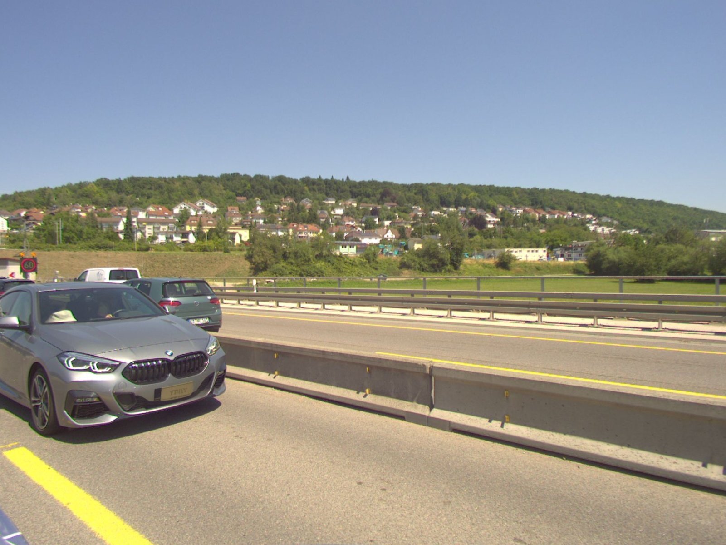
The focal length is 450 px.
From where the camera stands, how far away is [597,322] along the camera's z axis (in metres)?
11.7

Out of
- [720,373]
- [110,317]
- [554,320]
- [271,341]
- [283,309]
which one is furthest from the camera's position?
[283,309]

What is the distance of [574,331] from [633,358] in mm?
3288

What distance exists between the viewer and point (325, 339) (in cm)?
1028

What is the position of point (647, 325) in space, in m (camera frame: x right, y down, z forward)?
(6.92, 1.27, 11.52)

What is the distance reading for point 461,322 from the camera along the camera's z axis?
13359 millimetres

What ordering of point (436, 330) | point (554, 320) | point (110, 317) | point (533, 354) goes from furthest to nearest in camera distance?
point (554, 320)
point (436, 330)
point (533, 354)
point (110, 317)

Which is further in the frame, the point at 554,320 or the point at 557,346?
the point at 554,320

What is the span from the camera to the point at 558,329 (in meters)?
11.6

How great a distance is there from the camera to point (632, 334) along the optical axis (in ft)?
34.7

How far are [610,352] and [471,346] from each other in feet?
7.89

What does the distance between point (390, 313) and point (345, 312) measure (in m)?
1.68

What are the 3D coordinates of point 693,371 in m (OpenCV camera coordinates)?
(4.77, 1.39, 6.89)

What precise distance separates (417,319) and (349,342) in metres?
4.73

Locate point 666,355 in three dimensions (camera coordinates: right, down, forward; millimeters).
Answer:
(5280, 1412, 8275)

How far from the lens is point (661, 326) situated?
10866 millimetres

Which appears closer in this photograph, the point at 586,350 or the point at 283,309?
the point at 586,350

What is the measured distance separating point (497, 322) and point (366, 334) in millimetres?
4068

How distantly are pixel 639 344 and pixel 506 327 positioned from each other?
10.7 feet

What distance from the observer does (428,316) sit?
1480 centimetres

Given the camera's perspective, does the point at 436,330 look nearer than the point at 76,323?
No

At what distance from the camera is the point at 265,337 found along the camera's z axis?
35.2 ft

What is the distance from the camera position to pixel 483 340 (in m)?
10.3
